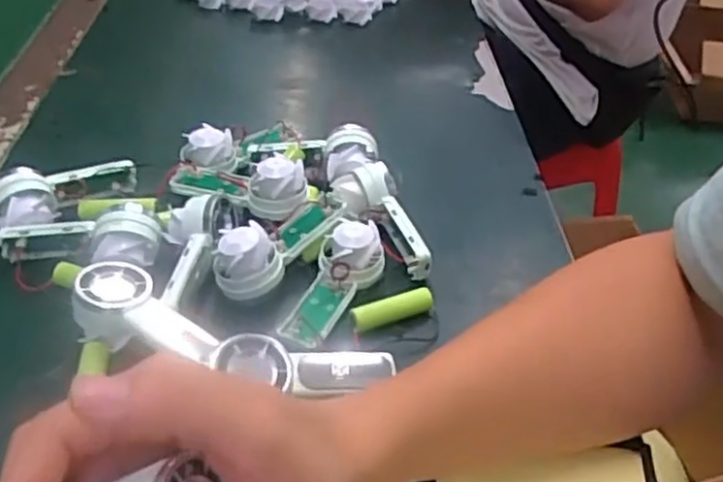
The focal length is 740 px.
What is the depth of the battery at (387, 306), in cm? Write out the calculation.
Edge pixels: (352, 322), (433, 297)
True span ≈ 5.0 cm
Apparent span = √((433 − 352)² + (322 − 297)²) = 85 px
Depth = focal length × true span ÷ apparent span = 740 × 5.0 ÷ 85 = 43.5 cm
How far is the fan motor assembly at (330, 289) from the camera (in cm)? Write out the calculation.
Edge pixels: (371, 220), (304, 348)
True span ≈ 8.6 cm
Apparent span = √((371 − 304)² + (348 − 220)²) = 144 px
Depth = focal length × true span ÷ apparent span = 740 × 8.6 ÷ 144 = 44.2 cm
